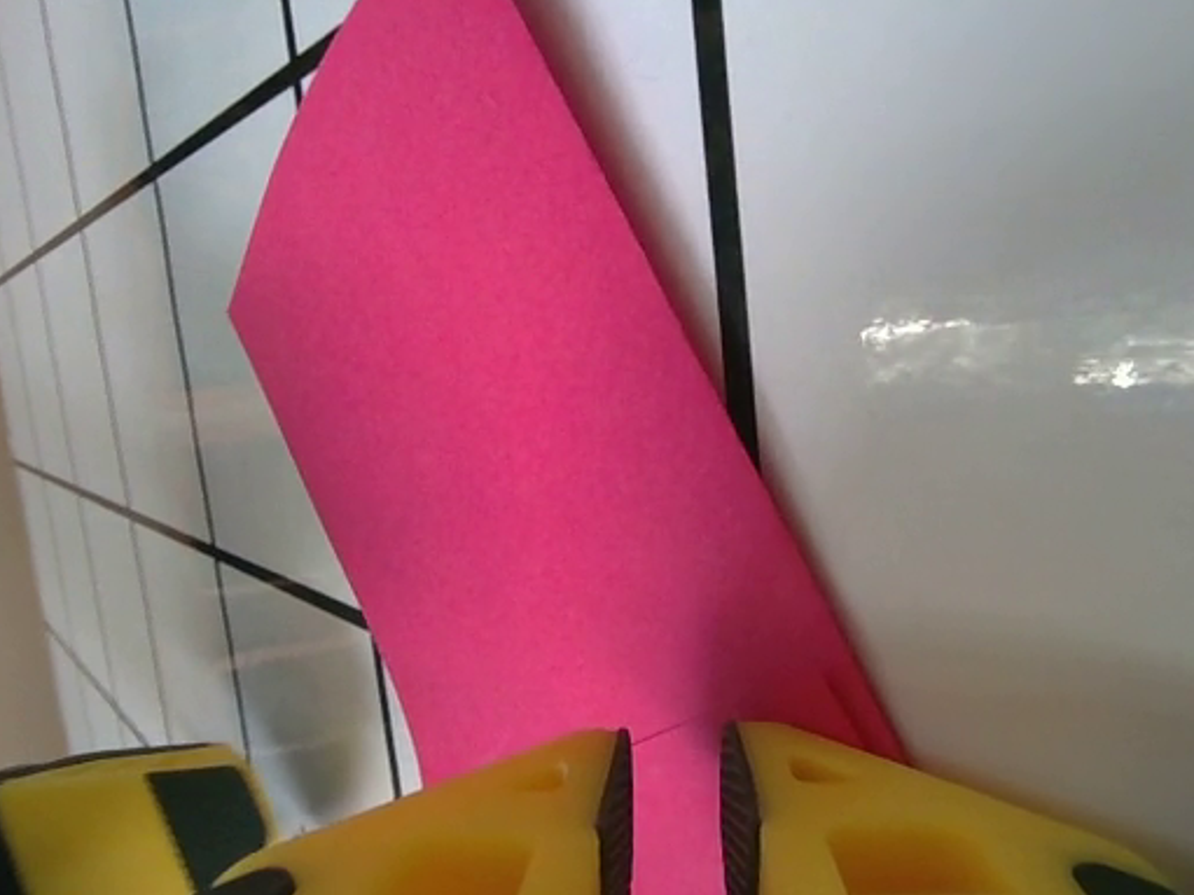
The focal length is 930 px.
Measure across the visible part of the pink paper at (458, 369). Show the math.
True span ≈ 11.5 cm
Opposite edges: (310, 87), (721, 869)
Span in pixels = √((721 - 310)² + (869 - 87)²) = 883 px
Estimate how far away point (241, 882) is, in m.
0.06
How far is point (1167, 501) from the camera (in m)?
0.06
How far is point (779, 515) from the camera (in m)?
0.09
